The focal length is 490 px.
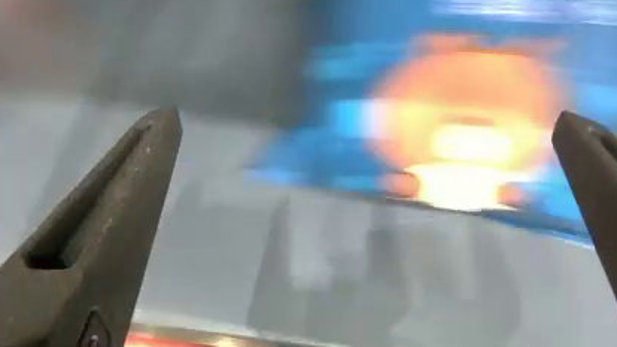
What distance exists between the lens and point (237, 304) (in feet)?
0.86

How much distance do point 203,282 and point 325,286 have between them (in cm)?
6.5

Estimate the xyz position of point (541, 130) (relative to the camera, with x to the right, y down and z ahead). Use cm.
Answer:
(12.4, -2.3, 25.3)

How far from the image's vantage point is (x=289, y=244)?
0.919 ft

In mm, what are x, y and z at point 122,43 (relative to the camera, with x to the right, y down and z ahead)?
(-133, -94, 355)

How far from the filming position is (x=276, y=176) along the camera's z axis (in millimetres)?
302

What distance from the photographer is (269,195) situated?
11.62 inches

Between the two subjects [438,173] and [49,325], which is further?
[438,173]

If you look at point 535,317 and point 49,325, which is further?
point 535,317

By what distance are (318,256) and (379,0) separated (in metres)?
0.14

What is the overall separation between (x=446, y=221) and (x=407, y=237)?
0.03 m

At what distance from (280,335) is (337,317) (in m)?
0.03

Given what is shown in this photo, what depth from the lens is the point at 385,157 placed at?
261 millimetres

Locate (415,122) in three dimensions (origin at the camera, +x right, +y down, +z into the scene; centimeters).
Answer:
(5.5, -2.6, 24.8)

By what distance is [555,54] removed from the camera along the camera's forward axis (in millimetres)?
232

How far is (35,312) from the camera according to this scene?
0.234 feet

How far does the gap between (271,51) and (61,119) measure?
0.15m

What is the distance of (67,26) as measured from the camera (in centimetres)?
36.0

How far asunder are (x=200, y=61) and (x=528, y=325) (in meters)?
0.27

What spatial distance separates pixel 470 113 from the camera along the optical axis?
24.5 centimetres

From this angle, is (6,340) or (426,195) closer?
(6,340)

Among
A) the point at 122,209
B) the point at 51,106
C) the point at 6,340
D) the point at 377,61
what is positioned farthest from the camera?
the point at 51,106

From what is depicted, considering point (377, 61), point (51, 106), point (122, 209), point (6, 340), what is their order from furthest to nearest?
point (51, 106) > point (377, 61) > point (122, 209) > point (6, 340)
